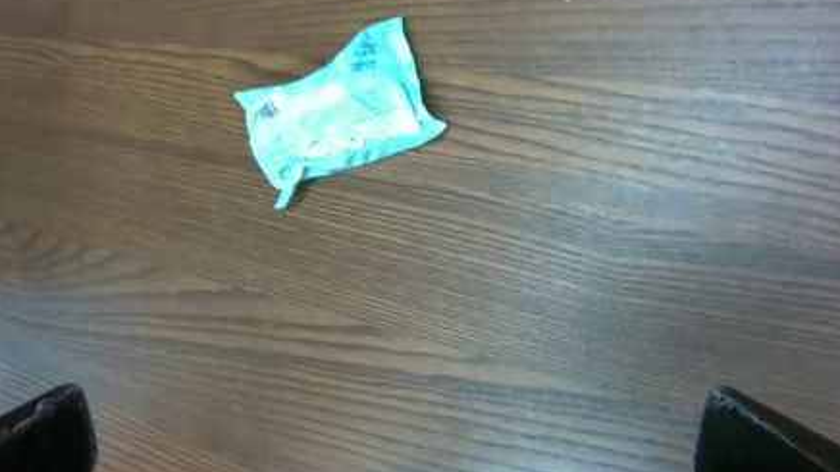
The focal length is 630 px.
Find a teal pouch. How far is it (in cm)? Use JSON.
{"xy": [340, 118], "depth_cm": 35.9}
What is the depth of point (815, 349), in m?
0.294
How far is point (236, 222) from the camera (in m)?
0.440
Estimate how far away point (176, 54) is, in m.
0.468
